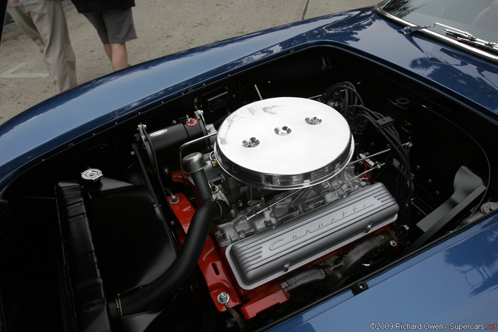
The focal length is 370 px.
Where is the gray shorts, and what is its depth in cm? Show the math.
Location: (113, 25)
Endpoints: (83, 14), (136, 32)
Size in the image = √((136 − 83)² + (32 − 14)²) = 56 px
Actual size ≈ 35.1 cm
Distance from the camera = focal length × actual size ÷ size in the image = 370 × 35.1 ÷ 56 = 231.9 cm
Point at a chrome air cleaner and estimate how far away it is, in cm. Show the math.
Location: (284, 144)
Endpoints: (214, 147), (353, 141)
Size in the image = √((353 − 214)² + (147 − 141)²) = 139 px
Actual size ≈ 40.7 cm
Distance from the camera = focal length × actual size ÷ size in the image = 370 × 40.7 ÷ 139 = 108.3 cm
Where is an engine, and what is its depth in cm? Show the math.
Location: (285, 200)
Endpoints: (213, 300), (349, 91)
Size in the image = √((349 − 213)² + (300 − 91)²) = 249 px
Actual size ≈ 76.5 cm
Distance from the camera = focal length × actual size ÷ size in the image = 370 × 76.5 ÷ 249 = 113.7 cm
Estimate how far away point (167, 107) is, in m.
1.34
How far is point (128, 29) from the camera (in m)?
2.35
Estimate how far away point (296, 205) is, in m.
1.18
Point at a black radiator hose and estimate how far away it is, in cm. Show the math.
Location: (175, 270)
Endpoints: (116, 319), (225, 204)
Size in the image = √((225 − 116)² + (319 − 204)²) = 158 px
Actual size ≈ 41.2 cm
Distance from the camera = focal length × actual size ÷ size in the image = 370 × 41.2 ÷ 158 = 96.5 cm
